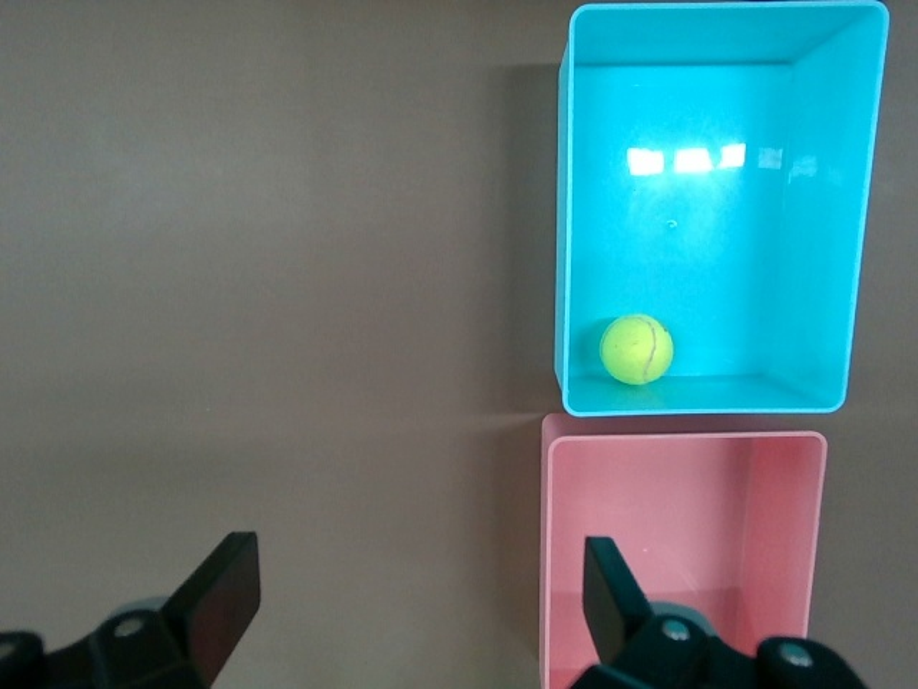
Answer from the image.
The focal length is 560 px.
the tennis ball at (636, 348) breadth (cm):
6.4
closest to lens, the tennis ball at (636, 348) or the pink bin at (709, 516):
tennis ball
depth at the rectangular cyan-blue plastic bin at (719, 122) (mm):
521
